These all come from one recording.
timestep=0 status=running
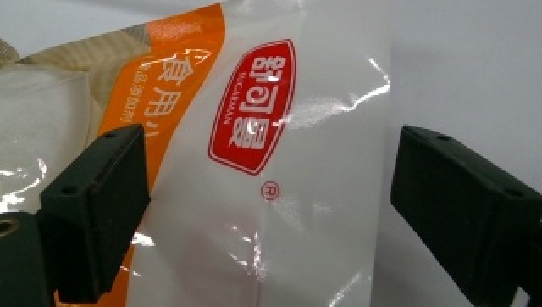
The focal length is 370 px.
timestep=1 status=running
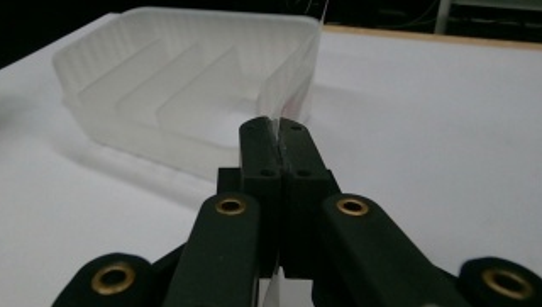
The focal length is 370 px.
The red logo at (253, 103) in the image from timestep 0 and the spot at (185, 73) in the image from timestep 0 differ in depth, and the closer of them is the red logo at (253, 103) in the image from timestep 0.
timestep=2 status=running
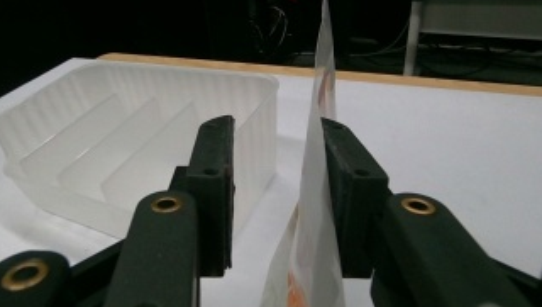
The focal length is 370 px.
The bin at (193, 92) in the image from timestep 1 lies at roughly 32.3 centimetres from the camera.
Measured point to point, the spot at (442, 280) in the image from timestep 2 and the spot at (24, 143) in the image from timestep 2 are 37.3 centimetres apart.
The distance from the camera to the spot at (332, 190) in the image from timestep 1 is 8.4 centimetres.
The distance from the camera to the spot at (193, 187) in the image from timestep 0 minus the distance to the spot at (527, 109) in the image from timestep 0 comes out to -3.3 centimetres.
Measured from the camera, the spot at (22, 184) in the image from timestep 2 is 29.9 centimetres away.
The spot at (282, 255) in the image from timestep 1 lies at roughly 8.6 centimetres from the camera.
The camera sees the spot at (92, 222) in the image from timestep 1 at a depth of 28.8 centimetres.
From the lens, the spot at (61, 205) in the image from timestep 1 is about 30.5 centimetres away.
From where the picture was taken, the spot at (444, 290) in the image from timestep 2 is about 5.3 centimetres away.
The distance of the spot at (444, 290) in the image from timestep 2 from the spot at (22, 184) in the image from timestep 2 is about 34.2 centimetres.
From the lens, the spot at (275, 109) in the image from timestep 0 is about 10.5 centimetres away.
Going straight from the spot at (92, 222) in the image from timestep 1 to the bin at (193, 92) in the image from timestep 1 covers 13.9 centimetres.
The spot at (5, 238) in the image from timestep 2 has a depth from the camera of 31.0 centimetres.
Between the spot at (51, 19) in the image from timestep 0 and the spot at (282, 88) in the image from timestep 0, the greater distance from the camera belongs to the spot at (51, 19) in the image from timestep 0.
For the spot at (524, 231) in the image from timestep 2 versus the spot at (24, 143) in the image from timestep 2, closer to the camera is the spot at (524, 231) in the image from timestep 2.
